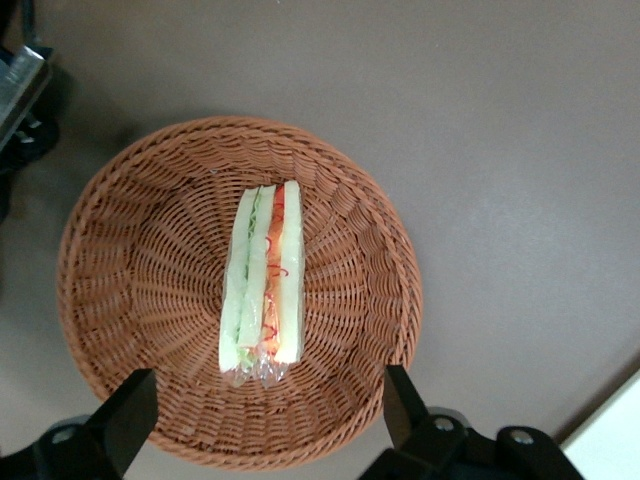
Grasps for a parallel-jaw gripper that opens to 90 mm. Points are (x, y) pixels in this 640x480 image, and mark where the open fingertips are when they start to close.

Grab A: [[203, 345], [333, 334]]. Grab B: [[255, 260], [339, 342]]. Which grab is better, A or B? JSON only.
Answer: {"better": "A", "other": "slips"}

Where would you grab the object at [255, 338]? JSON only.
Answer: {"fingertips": [[197, 312], [328, 309]]}

